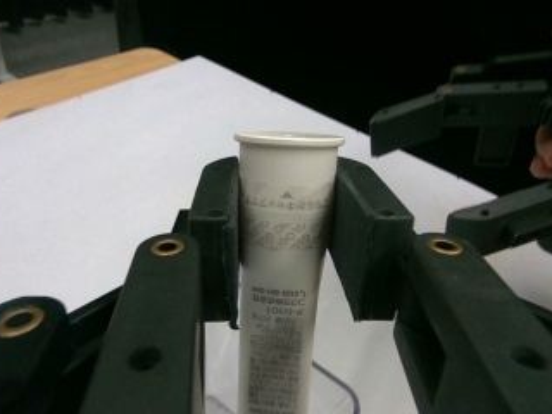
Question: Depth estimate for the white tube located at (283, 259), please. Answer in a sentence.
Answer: From the lens, the white tube located at (283, 259) is about 3.5 in away.

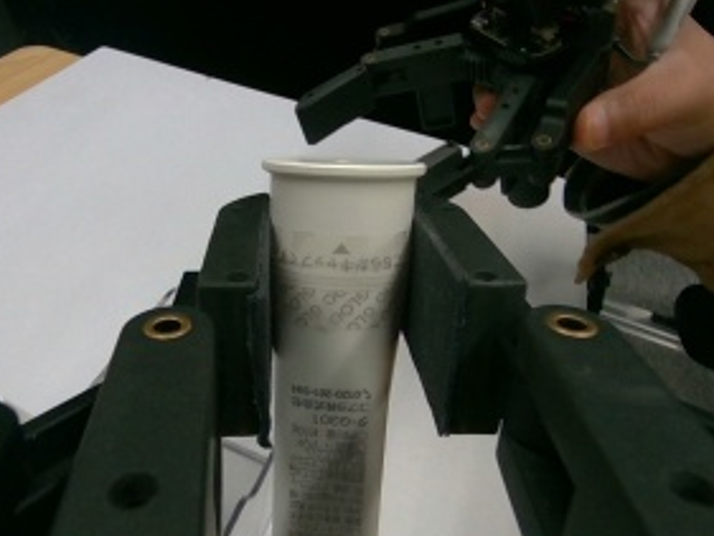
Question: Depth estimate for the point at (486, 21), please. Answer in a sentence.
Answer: From the lens, the point at (486, 21) is about 10.0 in away.

